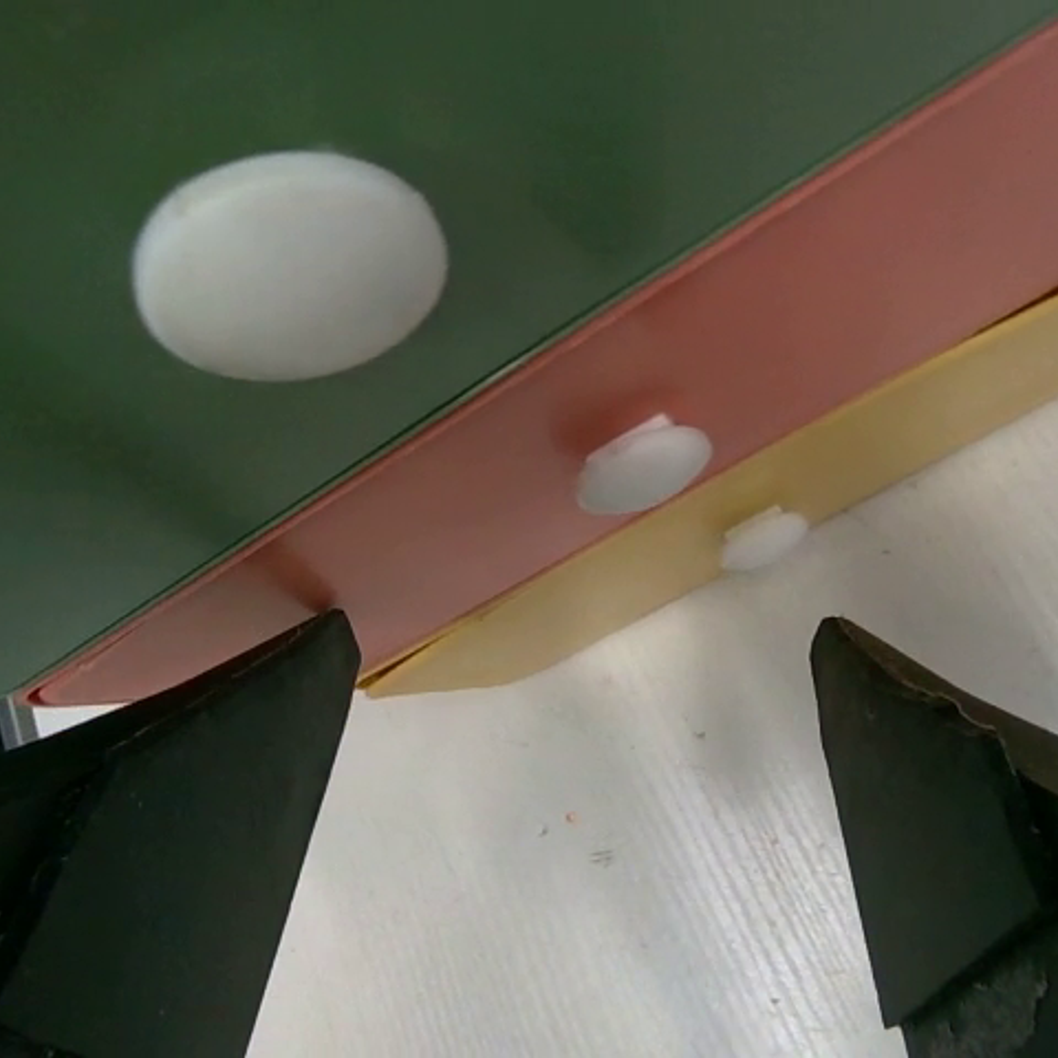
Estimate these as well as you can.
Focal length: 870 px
What's the depth to the white knob seen at (281, 265) (millimeters)?

62 millimeters

I'm curious how wide the white knob seen at (281, 265) is. I need it in millimeters.

22 millimeters

